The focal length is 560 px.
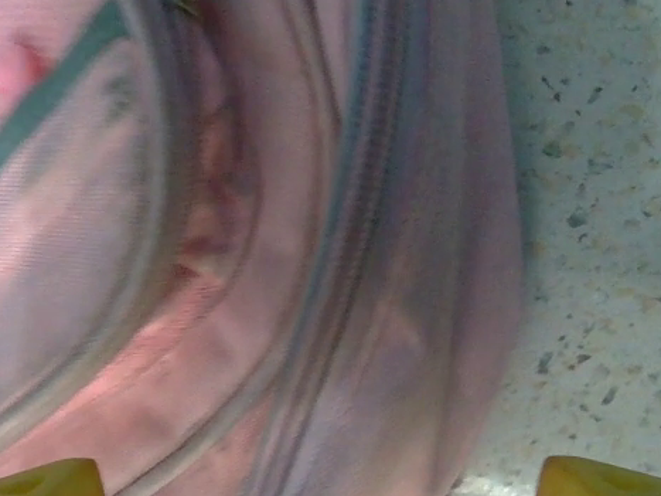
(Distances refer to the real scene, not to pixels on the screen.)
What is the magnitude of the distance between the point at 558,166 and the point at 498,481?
8.3 cm

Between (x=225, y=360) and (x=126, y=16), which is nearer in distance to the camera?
(x=126, y=16)

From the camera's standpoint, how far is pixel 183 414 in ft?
0.43

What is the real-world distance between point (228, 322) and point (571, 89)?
9.4 centimetres

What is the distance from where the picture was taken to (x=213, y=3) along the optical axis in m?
0.12

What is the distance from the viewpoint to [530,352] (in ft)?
0.46

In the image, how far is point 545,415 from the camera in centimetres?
14.0

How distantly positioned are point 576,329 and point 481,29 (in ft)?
0.24

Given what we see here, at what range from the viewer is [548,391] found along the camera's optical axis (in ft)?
0.46

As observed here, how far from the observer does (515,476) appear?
14.5 cm

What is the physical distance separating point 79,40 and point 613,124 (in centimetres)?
11.5

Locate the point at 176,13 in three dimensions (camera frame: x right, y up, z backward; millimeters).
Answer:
(-30, 46, -110)

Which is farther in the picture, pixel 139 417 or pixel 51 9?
pixel 139 417

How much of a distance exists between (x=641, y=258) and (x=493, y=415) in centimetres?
5.3

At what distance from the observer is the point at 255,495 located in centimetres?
11.2

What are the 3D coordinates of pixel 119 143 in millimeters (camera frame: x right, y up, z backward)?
(-41, 20, -107)

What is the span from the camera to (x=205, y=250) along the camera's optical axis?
0.12 m

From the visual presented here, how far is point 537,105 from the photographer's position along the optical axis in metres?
0.13

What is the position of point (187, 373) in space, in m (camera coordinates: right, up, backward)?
(-0.034, -0.030, -0.129)

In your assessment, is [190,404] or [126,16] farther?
[190,404]

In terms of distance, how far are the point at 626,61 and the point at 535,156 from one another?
2.6 cm
